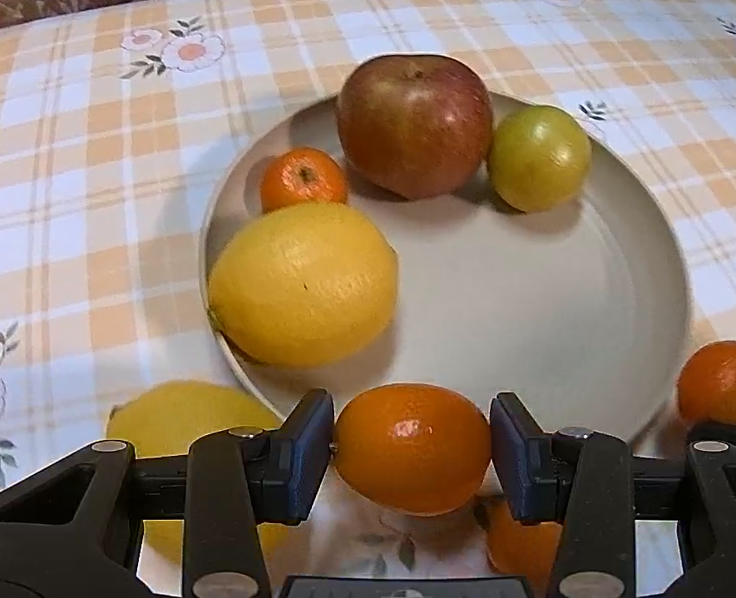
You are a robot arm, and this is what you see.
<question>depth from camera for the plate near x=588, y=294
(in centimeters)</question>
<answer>~25.4 cm.</answer>
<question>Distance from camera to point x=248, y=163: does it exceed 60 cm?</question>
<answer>Nope.</answer>
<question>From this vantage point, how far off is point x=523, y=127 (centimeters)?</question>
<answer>~24.9 cm.</answer>
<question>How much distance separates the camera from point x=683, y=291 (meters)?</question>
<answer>~0.233 m.</answer>
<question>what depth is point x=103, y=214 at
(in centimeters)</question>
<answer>~26.5 cm.</answer>
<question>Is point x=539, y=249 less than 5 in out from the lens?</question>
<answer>Nope.</answer>
